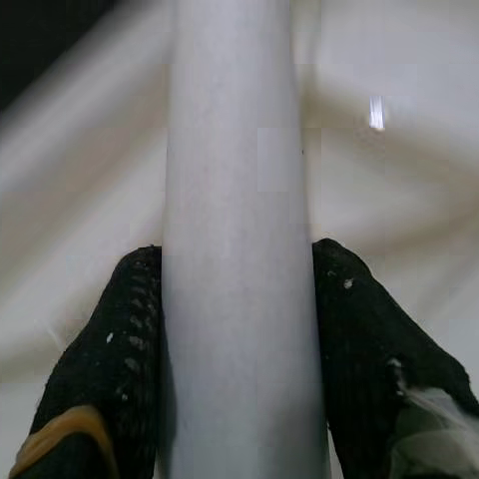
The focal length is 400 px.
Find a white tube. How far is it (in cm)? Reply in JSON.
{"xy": [245, 418], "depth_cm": 6.4}
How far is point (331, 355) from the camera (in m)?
0.070
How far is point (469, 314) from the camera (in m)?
0.135
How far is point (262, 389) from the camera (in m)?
0.065
